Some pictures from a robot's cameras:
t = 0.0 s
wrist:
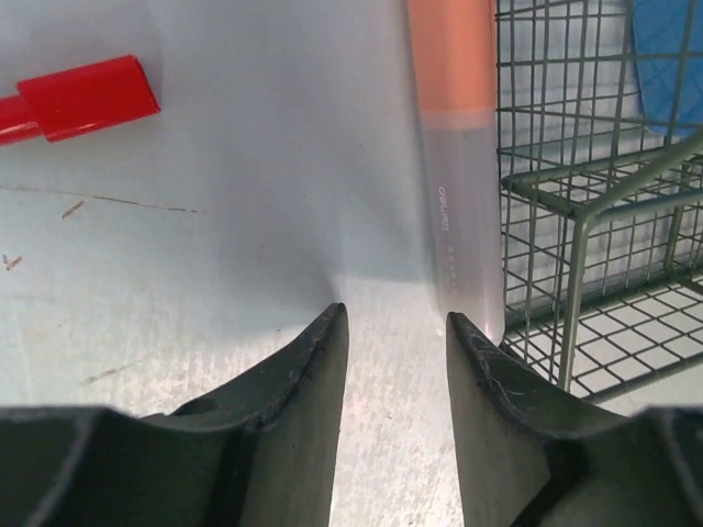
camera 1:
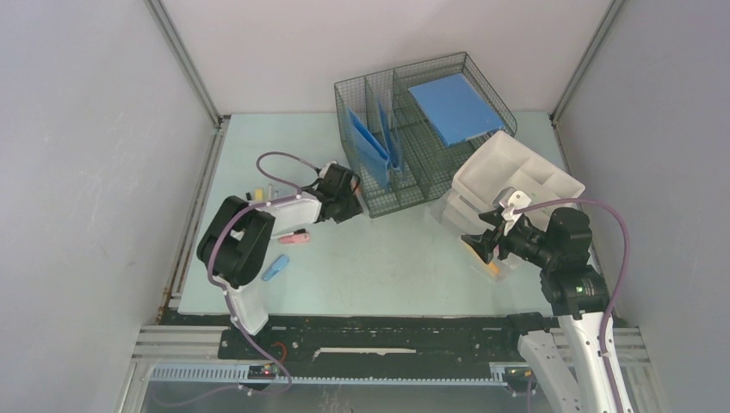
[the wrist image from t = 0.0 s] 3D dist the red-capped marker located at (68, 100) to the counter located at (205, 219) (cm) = 4.1
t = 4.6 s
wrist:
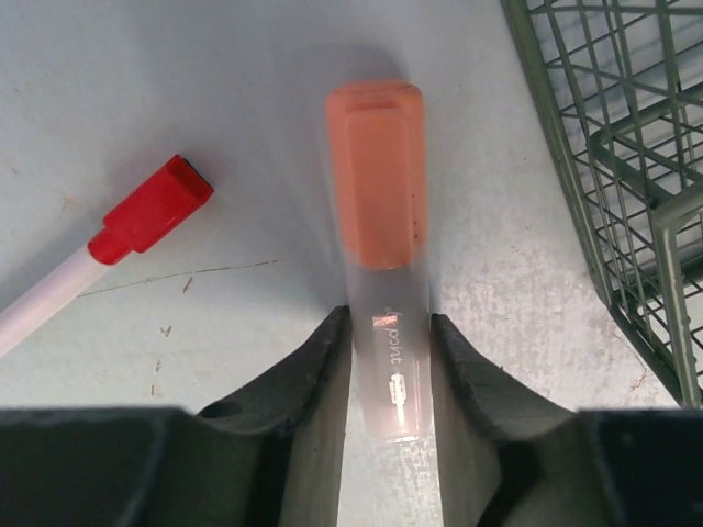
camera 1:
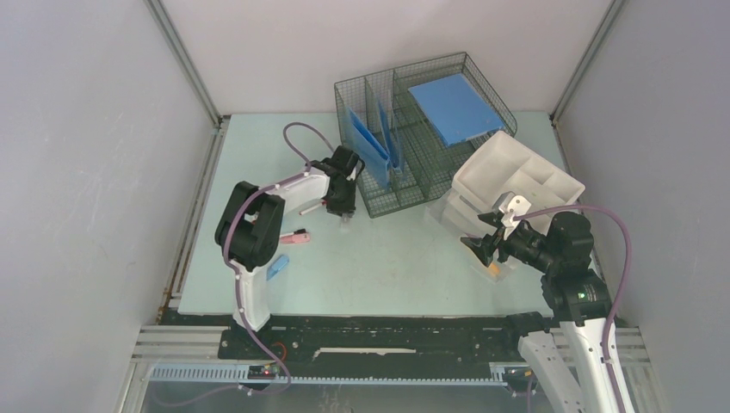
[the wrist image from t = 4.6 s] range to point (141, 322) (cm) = 15.3
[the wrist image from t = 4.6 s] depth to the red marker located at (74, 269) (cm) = 13.4
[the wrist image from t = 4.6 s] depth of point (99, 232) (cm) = 13.0
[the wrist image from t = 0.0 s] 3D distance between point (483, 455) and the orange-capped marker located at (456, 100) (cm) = 8.9
